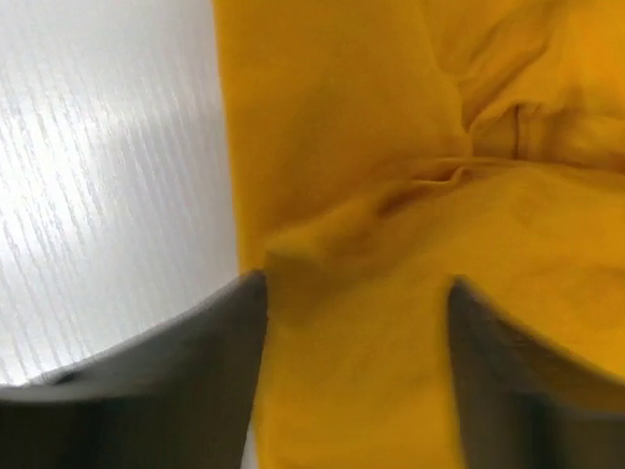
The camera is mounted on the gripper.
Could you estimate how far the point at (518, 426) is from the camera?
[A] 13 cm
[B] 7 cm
B
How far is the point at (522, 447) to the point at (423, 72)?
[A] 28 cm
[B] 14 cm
B
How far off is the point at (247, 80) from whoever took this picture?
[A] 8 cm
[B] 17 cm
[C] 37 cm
B
